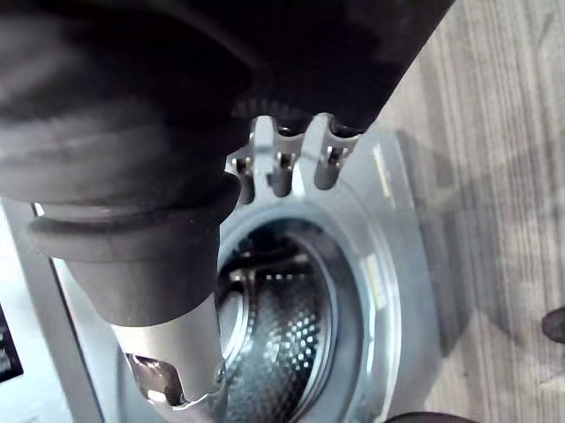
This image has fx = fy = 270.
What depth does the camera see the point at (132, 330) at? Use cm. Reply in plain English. The distance between the lens and the point at (132, 330) is 7.1cm.
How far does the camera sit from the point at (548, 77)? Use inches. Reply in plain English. In this image, the depth of the point at (548, 77) is roughly 16.3in.
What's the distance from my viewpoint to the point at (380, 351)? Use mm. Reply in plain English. The camera is separated from the point at (380, 351) by 458mm.
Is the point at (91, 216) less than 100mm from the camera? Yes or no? yes
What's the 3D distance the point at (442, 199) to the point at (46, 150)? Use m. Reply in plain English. Taking depth into account, the point at (442, 199) and the point at (46, 150) are 0.637m apart.
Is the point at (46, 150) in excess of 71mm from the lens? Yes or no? no
